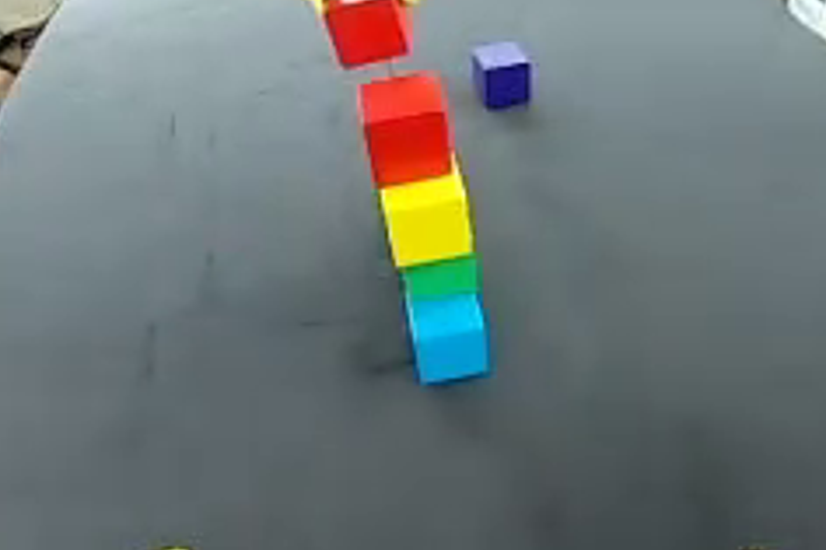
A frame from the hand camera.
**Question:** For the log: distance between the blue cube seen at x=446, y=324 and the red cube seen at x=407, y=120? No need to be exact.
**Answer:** 9 cm

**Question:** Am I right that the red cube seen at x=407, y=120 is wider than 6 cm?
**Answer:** No

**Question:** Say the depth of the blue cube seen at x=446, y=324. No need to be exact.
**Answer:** 31 cm

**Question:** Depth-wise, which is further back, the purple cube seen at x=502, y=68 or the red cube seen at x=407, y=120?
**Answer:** The purple cube

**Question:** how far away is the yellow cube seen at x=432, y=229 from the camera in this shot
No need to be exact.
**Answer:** 28 cm

